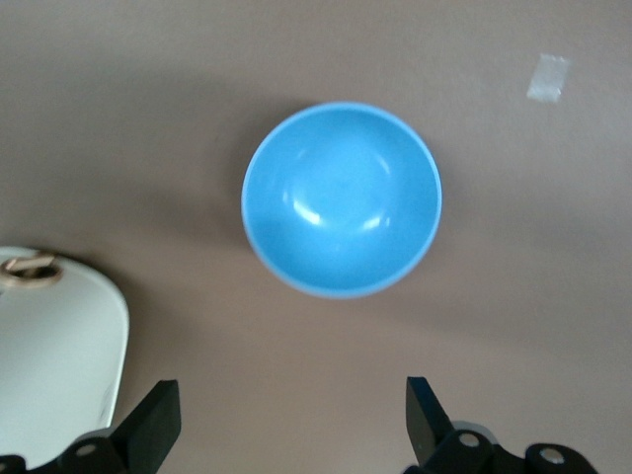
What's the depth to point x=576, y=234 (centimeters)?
about 32.2 cm
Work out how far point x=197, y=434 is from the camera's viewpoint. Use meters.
about 0.403 m
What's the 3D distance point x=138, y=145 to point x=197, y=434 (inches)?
about 11.8 in
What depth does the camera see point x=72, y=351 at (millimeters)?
about 269 mm
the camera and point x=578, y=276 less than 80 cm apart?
yes
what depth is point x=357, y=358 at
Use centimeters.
about 36.8 cm
